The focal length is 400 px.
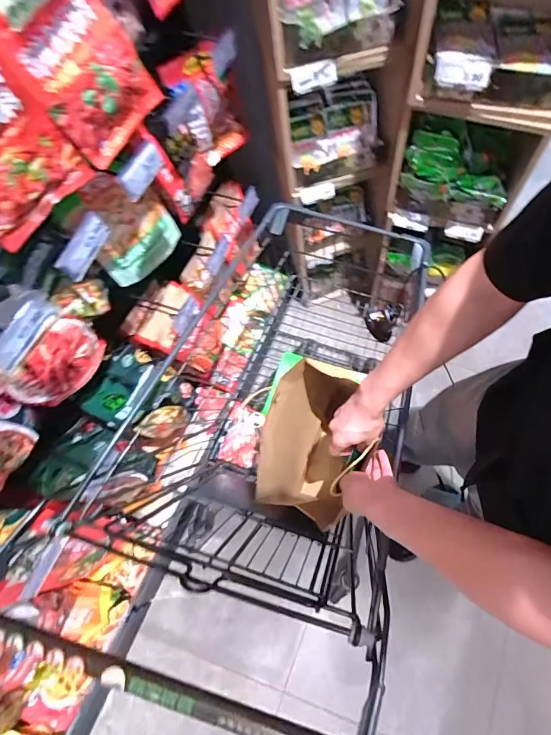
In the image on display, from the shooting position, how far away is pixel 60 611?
100.9cm

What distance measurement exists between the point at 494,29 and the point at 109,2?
2.075 ft

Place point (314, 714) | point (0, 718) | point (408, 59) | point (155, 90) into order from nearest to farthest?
point (155, 90) → point (408, 59) → point (0, 718) → point (314, 714)

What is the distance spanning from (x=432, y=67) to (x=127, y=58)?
1.597 ft

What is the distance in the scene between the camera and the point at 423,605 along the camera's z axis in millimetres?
1094

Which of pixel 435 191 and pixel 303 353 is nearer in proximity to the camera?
pixel 435 191

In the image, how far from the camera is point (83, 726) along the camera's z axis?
1.12 metres

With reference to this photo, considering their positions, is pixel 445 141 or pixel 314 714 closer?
pixel 445 141

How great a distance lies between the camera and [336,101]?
95.3 centimetres

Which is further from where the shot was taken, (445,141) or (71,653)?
(445,141)

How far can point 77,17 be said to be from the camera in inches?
22.98

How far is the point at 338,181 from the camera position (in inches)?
41.24

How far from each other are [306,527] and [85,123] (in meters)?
0.73

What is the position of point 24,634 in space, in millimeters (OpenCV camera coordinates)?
(-262, 297, 498)

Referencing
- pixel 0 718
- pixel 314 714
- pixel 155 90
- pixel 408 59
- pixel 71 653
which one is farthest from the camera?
pixel 314 714

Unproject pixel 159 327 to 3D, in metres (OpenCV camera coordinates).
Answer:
(-0.255, -0.097, 1.055)

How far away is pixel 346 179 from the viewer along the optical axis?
1.05 m

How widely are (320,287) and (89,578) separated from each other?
3.720ft

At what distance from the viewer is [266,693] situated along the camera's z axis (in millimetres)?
1134

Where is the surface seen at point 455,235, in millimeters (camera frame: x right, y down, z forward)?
(489, -344, 966)

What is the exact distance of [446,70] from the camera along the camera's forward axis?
0.65 meters

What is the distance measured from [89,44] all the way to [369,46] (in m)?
0.50

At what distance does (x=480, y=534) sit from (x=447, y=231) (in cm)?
84.3
